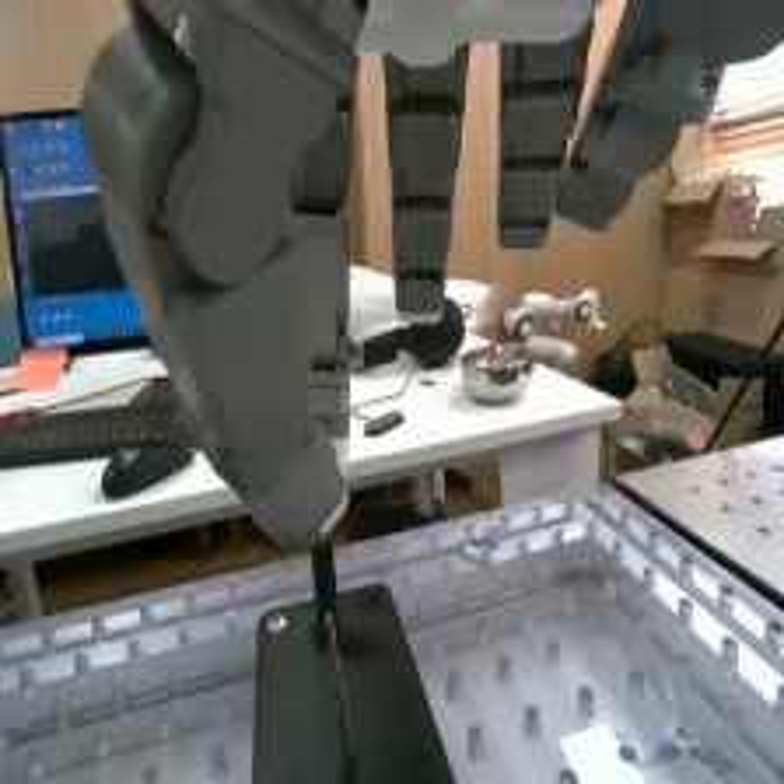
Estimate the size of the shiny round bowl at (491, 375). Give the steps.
Physical span ≈ 9.9 cm
Opposite edges: (463, 380), (528, 369)
Span in pixels = √((528 - 463)² + (380 - 369)²) = 66 px
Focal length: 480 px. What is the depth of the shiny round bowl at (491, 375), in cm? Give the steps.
Distance = focal length × physical span / span in pixels = 480 × 9.9 / 66 = 72.0 cm
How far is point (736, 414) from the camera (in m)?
1.916
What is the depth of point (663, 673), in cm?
20.7
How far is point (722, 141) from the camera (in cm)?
279.0
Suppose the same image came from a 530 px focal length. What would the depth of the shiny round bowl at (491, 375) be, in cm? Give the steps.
Distance = focal length × physical span / span in pixels = 530 × 9.9 / 66 = 79.5 cm
